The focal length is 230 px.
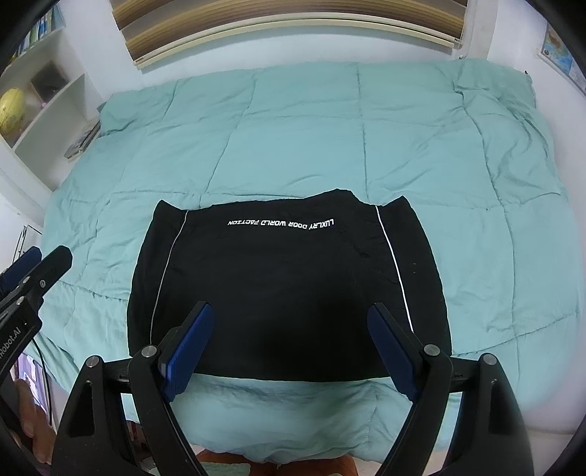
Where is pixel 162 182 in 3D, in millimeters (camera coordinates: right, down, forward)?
(-350, -166, 524)

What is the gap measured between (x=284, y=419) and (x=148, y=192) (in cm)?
60.1

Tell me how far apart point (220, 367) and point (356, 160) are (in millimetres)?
520

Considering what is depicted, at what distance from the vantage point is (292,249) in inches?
14.06

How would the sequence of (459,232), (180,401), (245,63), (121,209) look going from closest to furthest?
(180,401) < (459,232) < (121,209) < (245,63)

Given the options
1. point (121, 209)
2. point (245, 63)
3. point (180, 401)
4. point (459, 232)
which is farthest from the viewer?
point (245, 63)

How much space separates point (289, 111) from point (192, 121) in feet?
1.058

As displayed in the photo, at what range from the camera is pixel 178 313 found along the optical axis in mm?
320

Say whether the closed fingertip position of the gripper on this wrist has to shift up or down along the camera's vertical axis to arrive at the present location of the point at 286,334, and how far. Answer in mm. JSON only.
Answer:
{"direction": "down", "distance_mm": 92}

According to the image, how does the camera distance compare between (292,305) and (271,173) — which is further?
(271,173)

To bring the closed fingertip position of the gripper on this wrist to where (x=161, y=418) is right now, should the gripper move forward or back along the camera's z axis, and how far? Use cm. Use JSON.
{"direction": "back", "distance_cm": 8.8}

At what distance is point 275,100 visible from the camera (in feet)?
2.036

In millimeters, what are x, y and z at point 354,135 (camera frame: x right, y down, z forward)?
(165, -291, 541)

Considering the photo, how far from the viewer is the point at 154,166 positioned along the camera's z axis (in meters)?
0.551

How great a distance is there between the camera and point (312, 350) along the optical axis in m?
0.296

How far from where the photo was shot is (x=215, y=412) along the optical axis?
27.5cm

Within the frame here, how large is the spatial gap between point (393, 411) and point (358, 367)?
116 mm

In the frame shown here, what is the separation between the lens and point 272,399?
288mm

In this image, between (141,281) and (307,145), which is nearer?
(141,281)

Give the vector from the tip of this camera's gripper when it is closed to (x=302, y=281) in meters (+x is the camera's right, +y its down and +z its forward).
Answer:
(0.014, 0.018, 0.210)

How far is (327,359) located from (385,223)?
254mm

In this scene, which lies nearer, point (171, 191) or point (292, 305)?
point (292, 305)

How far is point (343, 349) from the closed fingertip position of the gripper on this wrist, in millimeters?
210

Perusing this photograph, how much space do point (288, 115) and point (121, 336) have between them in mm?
730

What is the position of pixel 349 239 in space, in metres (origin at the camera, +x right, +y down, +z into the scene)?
(0.092, -0.009, 0.361)

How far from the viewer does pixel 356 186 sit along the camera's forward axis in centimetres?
48.6

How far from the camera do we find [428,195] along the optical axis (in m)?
0.436
